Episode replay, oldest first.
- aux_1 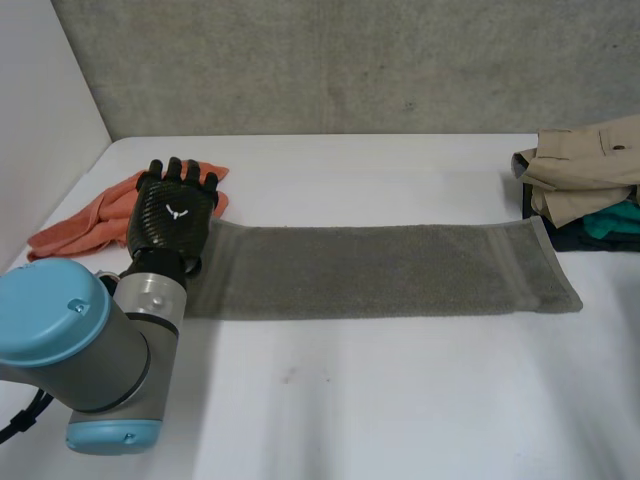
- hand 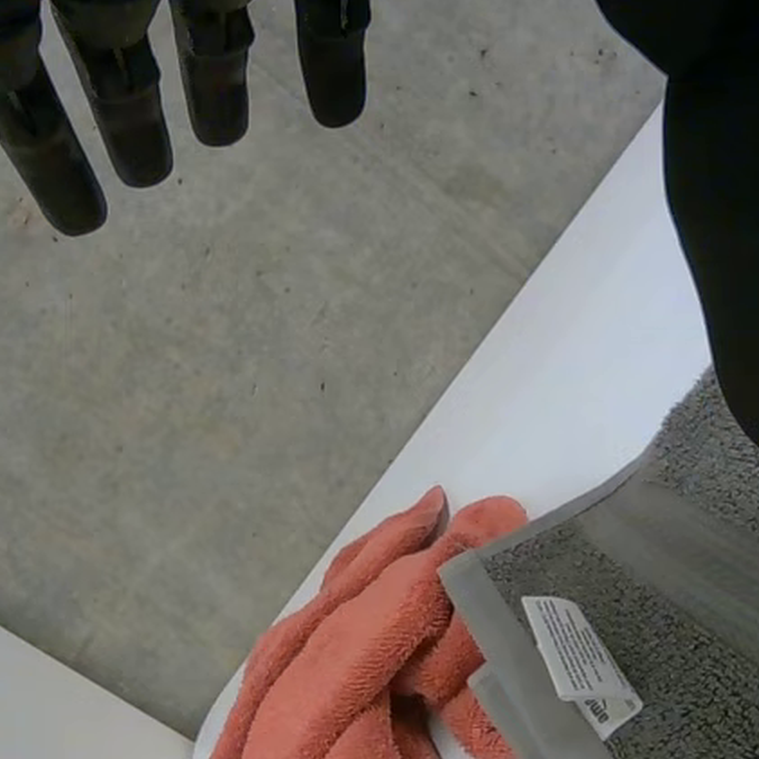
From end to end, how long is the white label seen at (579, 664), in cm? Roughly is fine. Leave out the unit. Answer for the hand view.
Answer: 5
